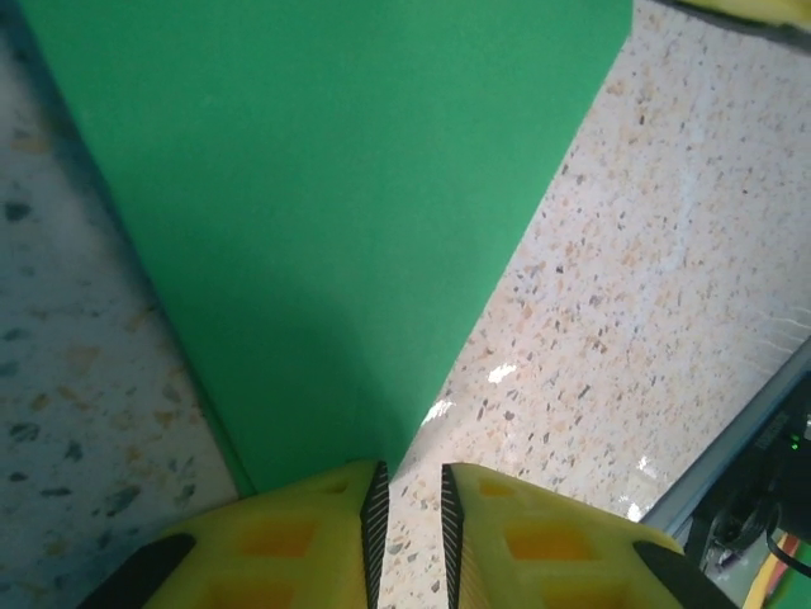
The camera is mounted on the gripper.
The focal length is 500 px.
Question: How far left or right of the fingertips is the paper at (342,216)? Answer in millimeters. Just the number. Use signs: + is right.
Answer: -10

